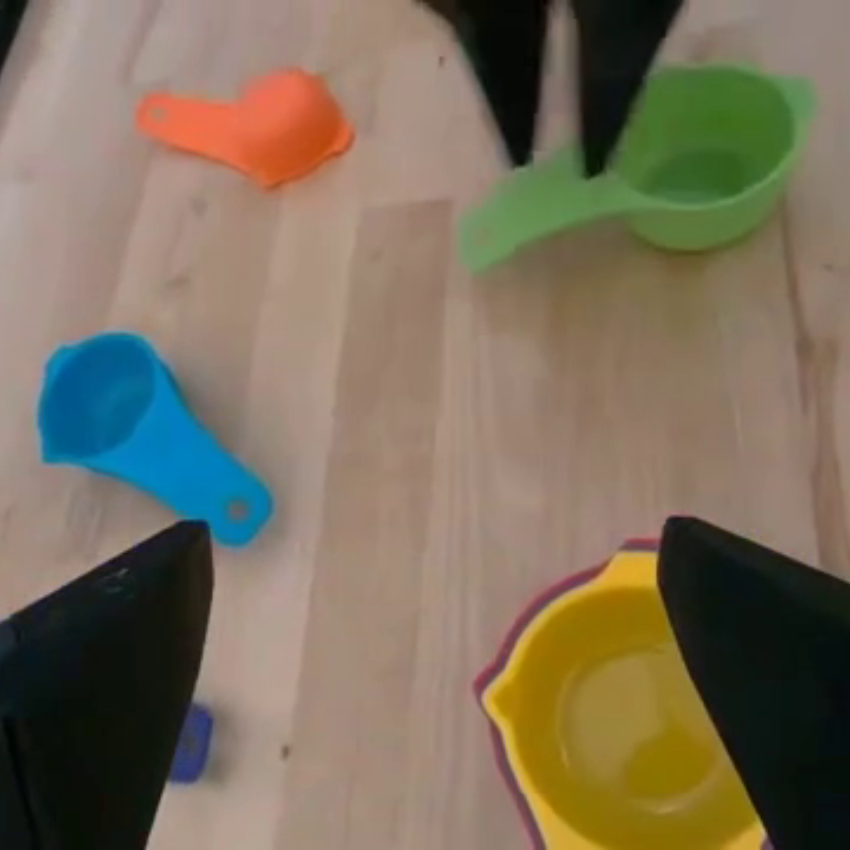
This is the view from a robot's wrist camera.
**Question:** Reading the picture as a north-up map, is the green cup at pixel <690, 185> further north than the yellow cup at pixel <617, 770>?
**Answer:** yes

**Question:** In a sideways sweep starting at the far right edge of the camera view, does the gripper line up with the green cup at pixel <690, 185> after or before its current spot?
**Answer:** before

